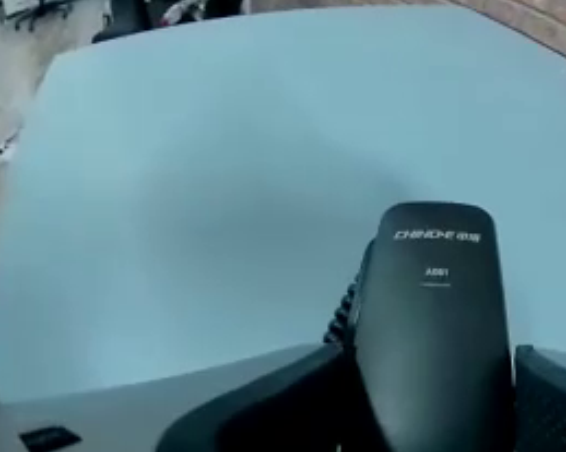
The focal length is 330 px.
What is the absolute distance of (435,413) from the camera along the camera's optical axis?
90 mm

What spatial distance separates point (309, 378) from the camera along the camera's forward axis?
3.69 inches

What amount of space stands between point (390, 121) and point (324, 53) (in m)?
0.17

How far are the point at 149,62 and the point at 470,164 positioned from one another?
1.374ft

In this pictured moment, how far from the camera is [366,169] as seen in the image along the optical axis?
26.3cm

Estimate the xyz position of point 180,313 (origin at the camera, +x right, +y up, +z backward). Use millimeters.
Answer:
(-62, -51, -211)

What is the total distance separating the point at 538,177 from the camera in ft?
0.76

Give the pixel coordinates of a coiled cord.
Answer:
[342, 306]

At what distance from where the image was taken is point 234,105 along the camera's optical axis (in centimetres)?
34.1

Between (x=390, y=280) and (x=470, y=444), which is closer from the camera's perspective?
(x=470, y=444)

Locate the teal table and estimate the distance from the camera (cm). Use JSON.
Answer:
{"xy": [215, 149], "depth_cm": 29.9}

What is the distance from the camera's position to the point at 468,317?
0.10 meters

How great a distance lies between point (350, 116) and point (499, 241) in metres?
0.19

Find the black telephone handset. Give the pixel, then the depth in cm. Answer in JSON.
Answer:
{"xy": [435, 343], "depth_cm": 9.8}

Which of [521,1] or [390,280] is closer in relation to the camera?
[390,280]

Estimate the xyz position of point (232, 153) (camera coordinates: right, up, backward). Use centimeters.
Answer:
(-4.4, 6.0, -29.3)

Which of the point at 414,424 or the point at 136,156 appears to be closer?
the point at 414,424

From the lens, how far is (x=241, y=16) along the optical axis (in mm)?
521

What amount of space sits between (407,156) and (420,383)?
21.6 cm

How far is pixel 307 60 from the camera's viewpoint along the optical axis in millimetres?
397
